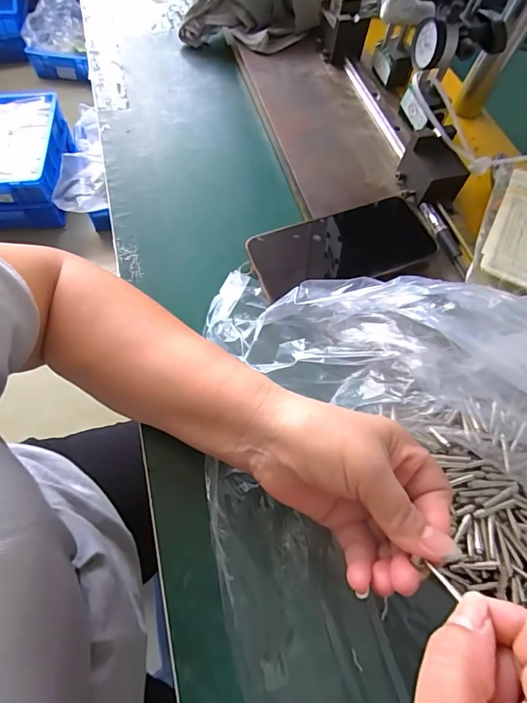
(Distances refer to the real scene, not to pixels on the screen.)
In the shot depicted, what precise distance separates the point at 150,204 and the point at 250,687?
39.7 centimetres

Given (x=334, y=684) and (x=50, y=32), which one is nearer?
(x=334, y=684)

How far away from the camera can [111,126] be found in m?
0.480

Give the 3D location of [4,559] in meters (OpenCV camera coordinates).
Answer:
(-0.131, 0.103, 0.216)

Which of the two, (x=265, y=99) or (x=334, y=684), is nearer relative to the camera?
(x=334, y=684)

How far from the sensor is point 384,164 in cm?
43.8

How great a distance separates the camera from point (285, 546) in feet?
0.994

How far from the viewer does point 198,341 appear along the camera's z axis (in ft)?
0.952

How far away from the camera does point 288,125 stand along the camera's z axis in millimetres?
456

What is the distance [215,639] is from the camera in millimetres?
275

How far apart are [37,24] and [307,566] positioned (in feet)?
7.341

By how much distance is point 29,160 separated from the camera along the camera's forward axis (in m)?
1.251

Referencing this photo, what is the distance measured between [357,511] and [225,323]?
0.551 feet

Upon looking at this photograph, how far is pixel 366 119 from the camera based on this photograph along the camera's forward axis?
46.5 cm

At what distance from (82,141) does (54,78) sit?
690 millimetres

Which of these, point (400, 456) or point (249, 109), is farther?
point (249, 109)

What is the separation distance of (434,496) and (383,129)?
0.377 meters

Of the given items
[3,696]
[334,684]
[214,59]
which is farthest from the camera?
[214,59]

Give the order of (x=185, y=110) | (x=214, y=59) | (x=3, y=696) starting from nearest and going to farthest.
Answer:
(x=3, y=696) → (x=185, y=110) → (x=214, y=59)

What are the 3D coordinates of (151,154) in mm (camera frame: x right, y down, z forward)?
(-128, -226, 453)

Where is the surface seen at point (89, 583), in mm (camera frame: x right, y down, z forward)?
(-153, 197, 378)

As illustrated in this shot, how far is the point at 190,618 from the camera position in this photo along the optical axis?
281 millimetres

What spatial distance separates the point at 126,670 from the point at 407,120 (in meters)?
0.599
